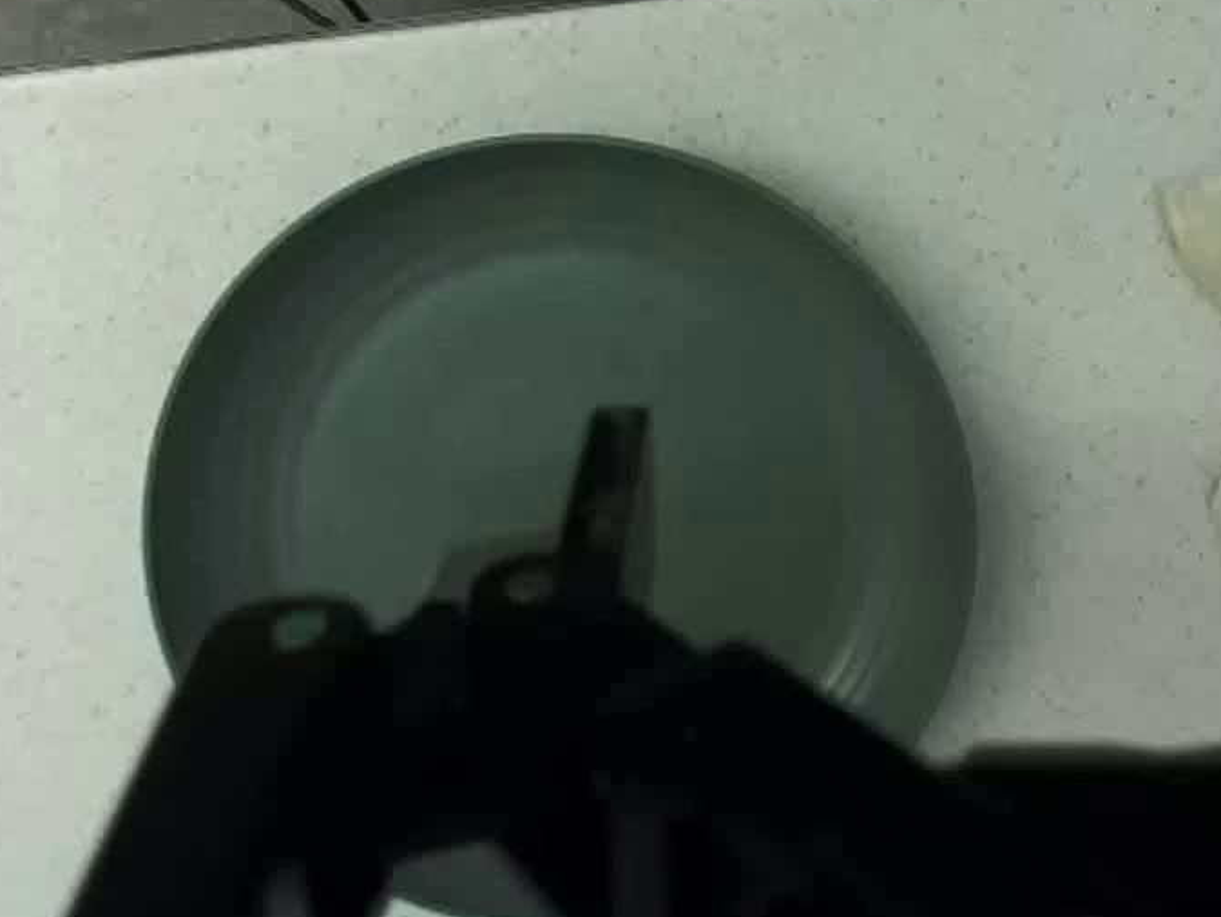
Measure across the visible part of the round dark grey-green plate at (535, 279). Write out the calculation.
Physical span ≈ 24.2 cm
Edges: (174, 383), (966, 460)
Span in the image = √((966 - 174)² + (460 - 383)²) = 796 px
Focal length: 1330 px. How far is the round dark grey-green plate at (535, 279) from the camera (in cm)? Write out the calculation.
Distance = focal length × physical span / span in the image = 1330 × 24.2 / 796 = 40.4 cm
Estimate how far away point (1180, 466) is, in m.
0.445
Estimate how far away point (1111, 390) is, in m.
0.440
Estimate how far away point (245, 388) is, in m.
0.414
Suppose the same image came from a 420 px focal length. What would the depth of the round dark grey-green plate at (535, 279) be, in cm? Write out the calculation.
Distance = focal length × physical span / span in the image = 420 × 24.2 / 796 = 12.8 cm
